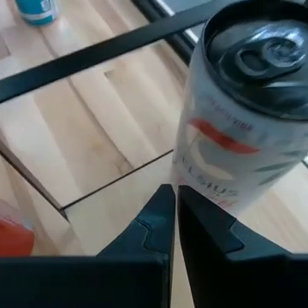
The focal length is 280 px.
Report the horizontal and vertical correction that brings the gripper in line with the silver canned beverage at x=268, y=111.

1.2 inches right, 1.4 inches up.

